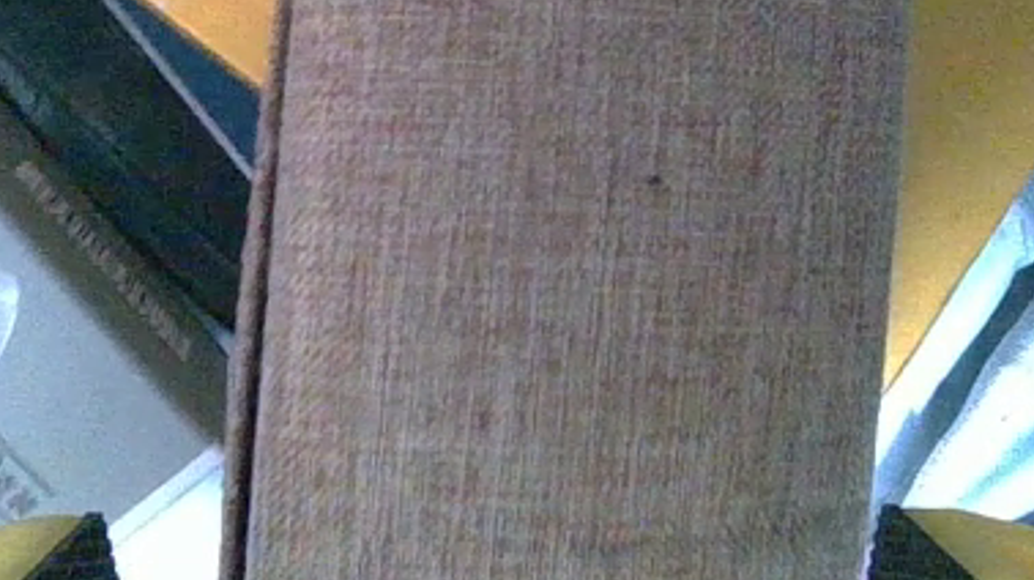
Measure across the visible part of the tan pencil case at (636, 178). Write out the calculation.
True span ≈ 5.2 cm
Opposite edges: (263, 147), (895, 200)
Apparent span = √((895 − 263)² + (200 − 147)²) = 634 px
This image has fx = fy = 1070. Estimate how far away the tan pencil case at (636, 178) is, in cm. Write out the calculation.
Depth = focal length × true span ÷ apparent span = 1070 × 5.2 ÷ 634 = 8.8 cm
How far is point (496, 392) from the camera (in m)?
0.082
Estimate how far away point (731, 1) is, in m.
0.084
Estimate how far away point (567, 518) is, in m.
0.082
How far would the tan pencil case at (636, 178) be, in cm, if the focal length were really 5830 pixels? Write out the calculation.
Depth = focal length × true span ÷ apparent span = 5830 × 5.2 ÷ 634 = 47.8 cm
